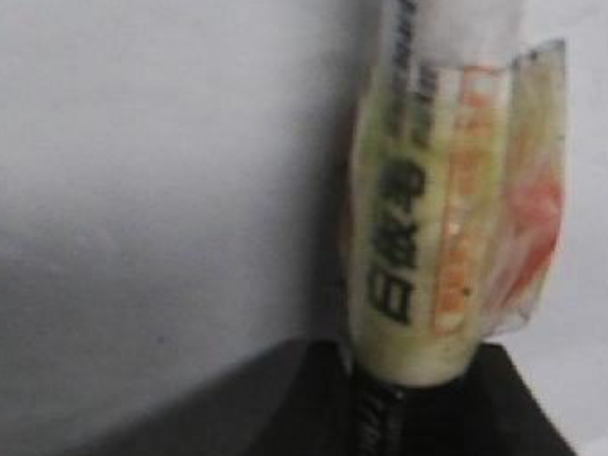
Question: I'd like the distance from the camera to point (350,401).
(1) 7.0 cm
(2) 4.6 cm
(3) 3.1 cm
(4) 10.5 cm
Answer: (4) 10.5 cm

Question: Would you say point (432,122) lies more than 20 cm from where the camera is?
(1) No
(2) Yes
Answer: (1) No

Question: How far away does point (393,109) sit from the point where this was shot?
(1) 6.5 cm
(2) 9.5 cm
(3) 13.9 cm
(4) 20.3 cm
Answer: (2) 9.5 cm

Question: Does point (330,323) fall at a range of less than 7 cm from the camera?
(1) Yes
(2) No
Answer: (2) No

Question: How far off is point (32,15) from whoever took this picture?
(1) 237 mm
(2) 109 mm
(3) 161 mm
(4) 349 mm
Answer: (2) 109 mm

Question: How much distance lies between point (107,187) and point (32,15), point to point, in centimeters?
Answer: 2.4 cm

